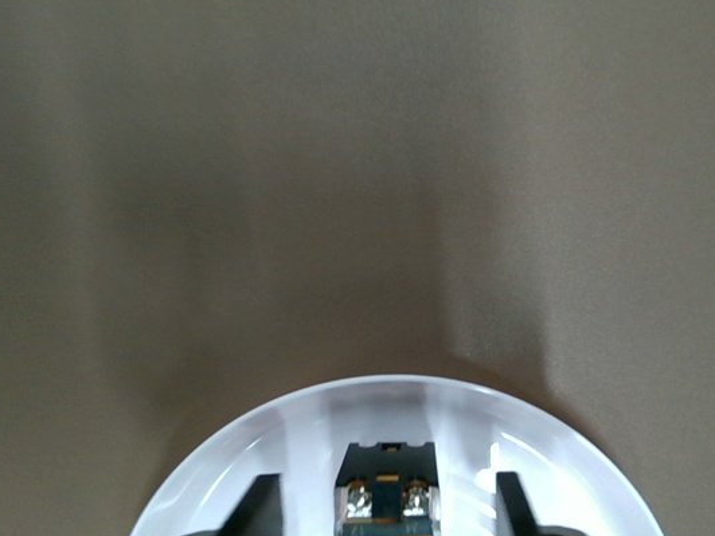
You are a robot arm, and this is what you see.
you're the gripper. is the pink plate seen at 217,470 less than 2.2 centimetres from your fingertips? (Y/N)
N
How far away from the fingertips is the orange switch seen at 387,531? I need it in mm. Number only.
27
